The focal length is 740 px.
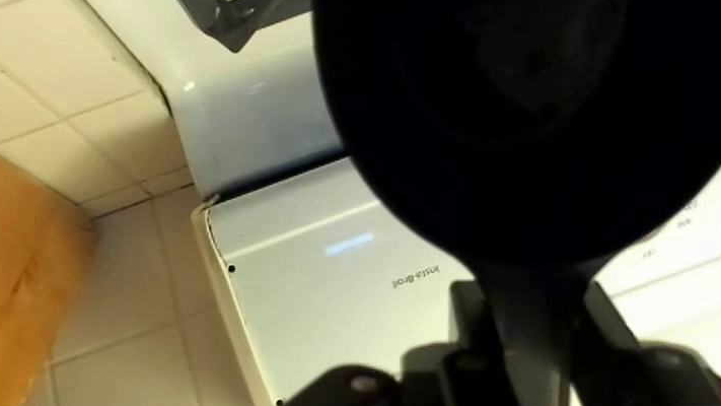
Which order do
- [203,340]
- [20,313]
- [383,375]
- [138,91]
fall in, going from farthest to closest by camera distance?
[203,340]
[138,91]
[20,313]
[383,375]

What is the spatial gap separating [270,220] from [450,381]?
347 mm

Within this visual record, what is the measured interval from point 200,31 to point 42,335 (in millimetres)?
215

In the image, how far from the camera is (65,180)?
578 mm

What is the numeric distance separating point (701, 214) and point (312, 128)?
25.0 cm

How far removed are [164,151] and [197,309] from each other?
123 mm

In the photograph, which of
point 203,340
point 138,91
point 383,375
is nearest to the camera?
point 383,375

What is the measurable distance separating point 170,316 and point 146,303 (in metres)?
0.022

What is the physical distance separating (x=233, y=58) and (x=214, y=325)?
201mm

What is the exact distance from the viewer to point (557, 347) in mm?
155

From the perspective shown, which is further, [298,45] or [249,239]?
[298,45]

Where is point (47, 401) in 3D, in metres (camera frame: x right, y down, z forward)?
(-0.237, 0.151, 0.571)

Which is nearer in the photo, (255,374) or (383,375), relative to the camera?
(383,375)

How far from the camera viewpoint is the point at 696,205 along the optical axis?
43.3 centimetres

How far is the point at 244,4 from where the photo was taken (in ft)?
1.560

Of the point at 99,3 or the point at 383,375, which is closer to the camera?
the point at 383,375

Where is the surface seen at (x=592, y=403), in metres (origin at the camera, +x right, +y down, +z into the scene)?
(0.046, 0.040, 0.143)

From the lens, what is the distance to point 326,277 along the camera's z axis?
45.3 centimetres

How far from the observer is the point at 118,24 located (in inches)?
18.46

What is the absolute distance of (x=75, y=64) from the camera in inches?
18.53

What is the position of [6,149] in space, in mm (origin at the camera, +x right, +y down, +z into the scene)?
(-240, -36, 521)

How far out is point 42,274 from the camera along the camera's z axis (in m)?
0.487

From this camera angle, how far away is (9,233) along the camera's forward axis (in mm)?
469
